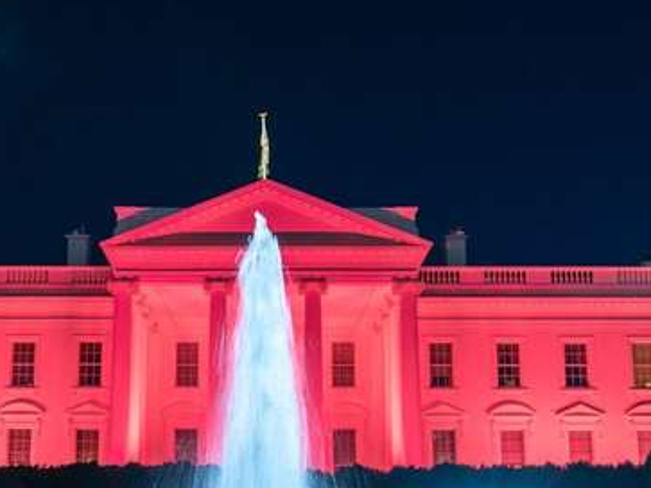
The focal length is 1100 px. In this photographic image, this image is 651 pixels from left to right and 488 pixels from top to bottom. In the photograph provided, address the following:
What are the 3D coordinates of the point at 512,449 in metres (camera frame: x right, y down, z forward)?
(6.92, 7.65, 41.03)

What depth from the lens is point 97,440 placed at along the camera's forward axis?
132 ft

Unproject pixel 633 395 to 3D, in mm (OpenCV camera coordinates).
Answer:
(11472, 5678, 41544)

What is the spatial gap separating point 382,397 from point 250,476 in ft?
77.5

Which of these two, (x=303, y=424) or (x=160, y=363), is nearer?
(x=303, y=424)

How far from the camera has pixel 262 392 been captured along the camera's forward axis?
715 inches

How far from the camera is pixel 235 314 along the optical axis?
36.4 meters

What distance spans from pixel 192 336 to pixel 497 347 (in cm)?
1154

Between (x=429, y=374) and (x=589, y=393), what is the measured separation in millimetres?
5959

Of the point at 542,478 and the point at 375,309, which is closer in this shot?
the point at 542,478

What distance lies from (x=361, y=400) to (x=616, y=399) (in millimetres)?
9543

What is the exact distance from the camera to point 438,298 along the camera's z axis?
4187 cm

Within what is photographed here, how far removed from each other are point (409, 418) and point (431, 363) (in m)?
5.68

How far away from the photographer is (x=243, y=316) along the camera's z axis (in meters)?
21.1

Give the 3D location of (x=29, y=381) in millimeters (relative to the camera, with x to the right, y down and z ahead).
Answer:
(-11111, 5152, 40448)

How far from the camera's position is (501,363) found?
41.8 meters

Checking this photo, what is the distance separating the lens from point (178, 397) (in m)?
40.2

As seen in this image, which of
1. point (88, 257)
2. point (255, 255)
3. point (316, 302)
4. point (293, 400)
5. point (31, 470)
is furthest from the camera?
point (88, 257)

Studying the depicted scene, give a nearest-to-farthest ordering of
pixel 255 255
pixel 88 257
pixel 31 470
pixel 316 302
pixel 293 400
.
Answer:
pixel 293 400, pixel 255 255, pixel 31 470, pixel 316 302, pixel 88 257

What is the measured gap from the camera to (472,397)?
41277mm

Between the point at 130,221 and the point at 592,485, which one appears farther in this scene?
the point at 130,221

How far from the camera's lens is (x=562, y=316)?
138ft

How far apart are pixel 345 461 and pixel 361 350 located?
13.8 ft
